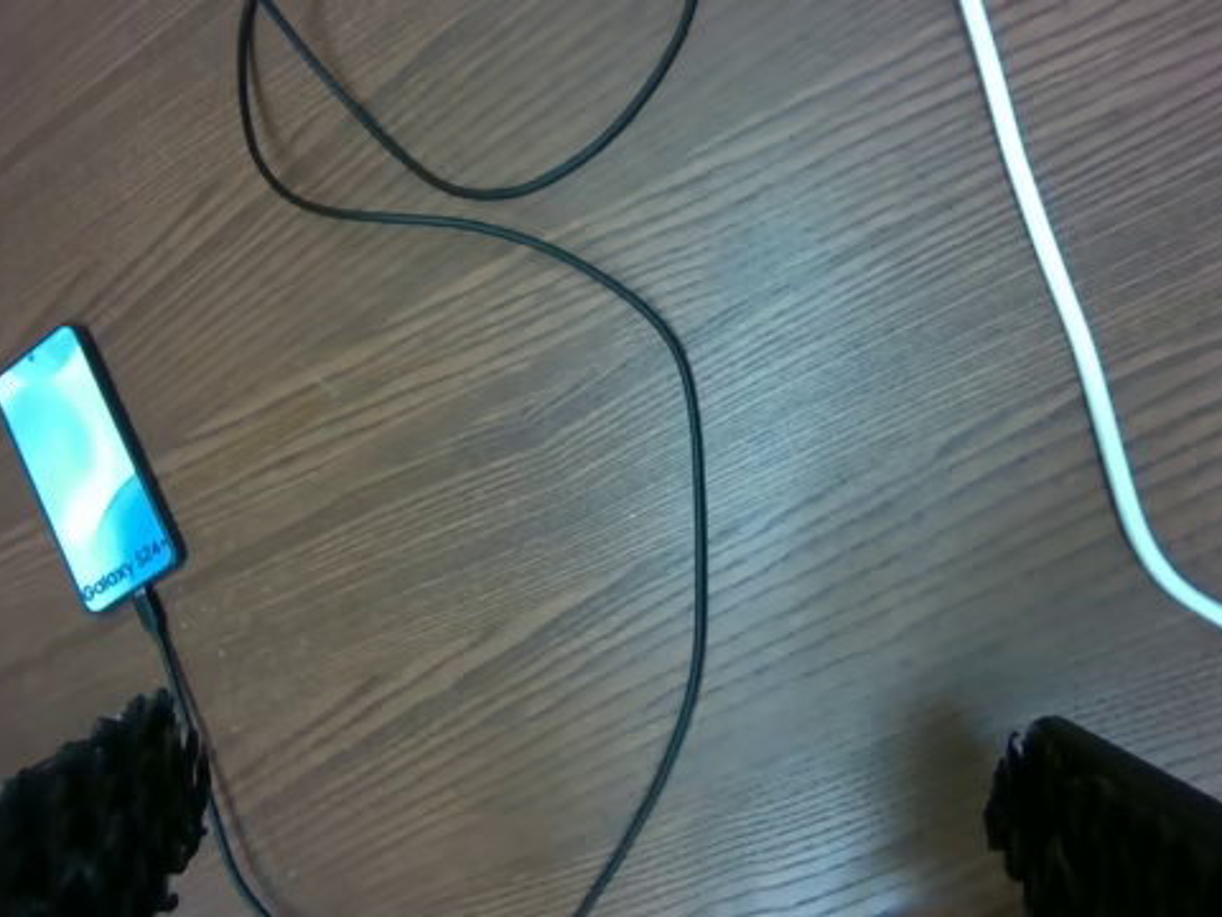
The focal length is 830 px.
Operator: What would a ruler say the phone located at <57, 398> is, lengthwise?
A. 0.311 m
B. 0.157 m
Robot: B.
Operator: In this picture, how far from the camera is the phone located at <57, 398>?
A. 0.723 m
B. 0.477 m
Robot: B.
